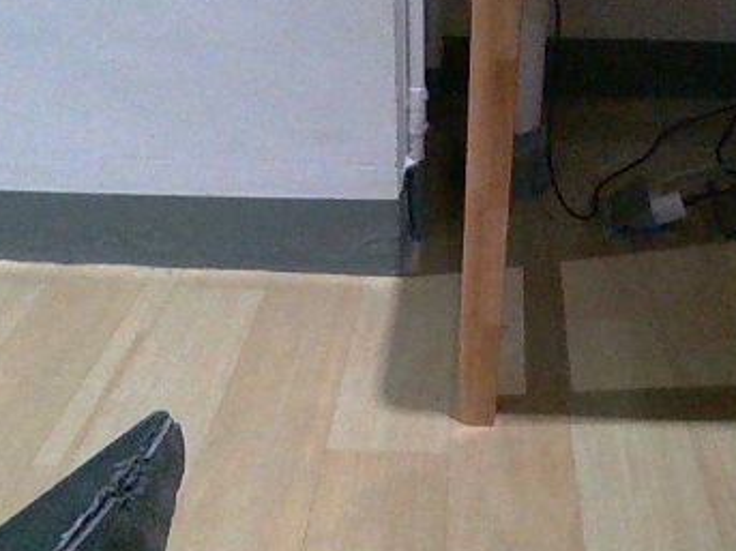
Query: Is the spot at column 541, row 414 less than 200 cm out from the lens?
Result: yes
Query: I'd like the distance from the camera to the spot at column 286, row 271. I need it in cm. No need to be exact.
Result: 112 cm
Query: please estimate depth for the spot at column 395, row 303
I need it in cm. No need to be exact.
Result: 108 cm
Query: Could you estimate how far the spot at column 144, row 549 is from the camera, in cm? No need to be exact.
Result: 9 cm
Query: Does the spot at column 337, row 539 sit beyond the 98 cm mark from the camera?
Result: no
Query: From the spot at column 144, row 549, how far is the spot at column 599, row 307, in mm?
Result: 1006 mm
